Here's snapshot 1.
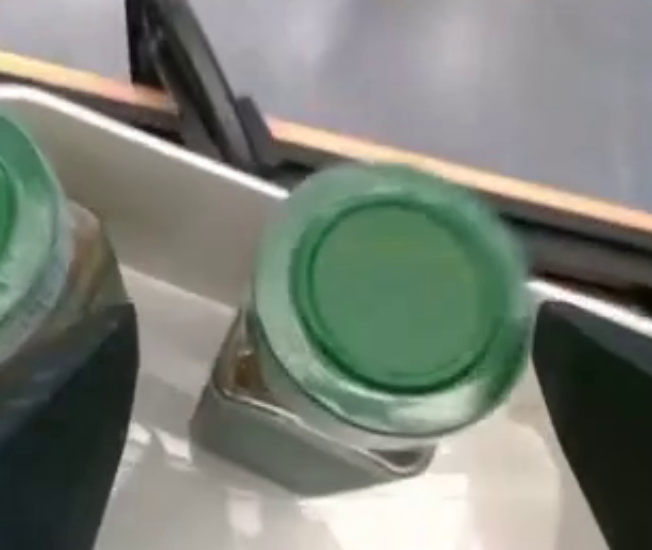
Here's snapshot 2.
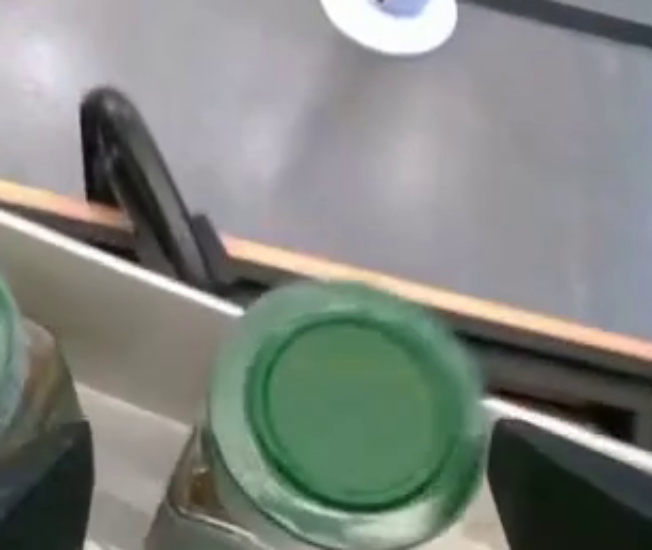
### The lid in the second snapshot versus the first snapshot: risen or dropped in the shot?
Dropped

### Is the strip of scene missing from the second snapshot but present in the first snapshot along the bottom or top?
Bottom

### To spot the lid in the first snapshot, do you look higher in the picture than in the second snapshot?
Yes

